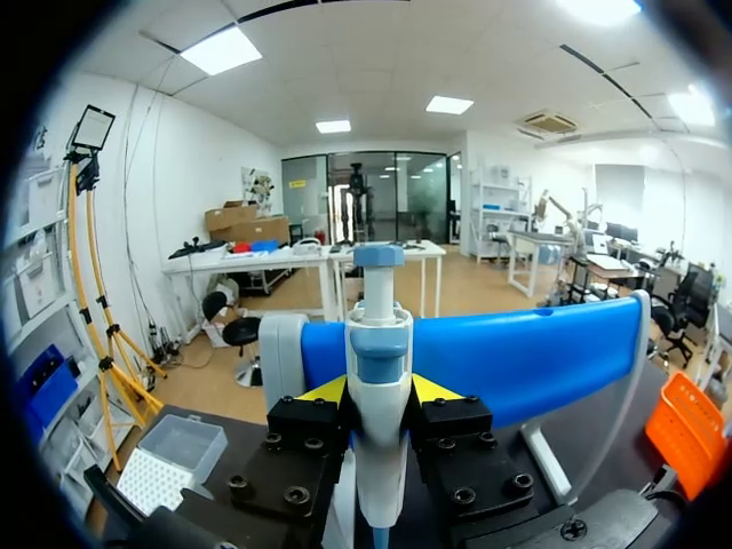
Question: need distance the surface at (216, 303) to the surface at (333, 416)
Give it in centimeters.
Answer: 164.0 centimeters

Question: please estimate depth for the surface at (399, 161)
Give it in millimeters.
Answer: 5105 millimeters

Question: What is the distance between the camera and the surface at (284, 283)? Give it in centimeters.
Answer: 336.4 centimeters

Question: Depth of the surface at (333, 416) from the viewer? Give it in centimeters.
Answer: 8.2 centimeters

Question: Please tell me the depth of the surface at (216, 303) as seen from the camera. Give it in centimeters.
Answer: 134.4 centimeters

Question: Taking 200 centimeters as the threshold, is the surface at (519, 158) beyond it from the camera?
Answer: yes

